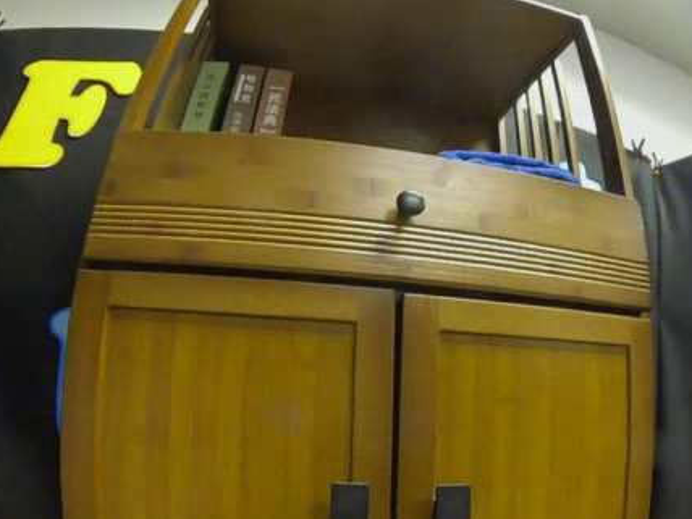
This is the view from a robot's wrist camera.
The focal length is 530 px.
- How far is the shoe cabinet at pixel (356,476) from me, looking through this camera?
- approx. 40.6 cm
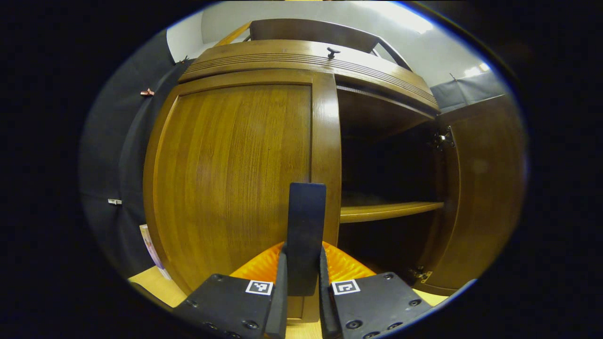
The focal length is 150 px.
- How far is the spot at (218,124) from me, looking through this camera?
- approx. 16.4 cm
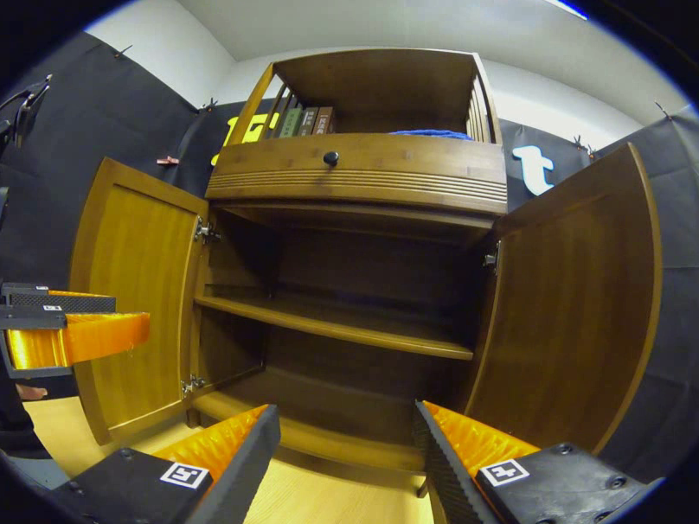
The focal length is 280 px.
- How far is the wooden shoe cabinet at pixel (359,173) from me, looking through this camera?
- approx. 43.4 cm
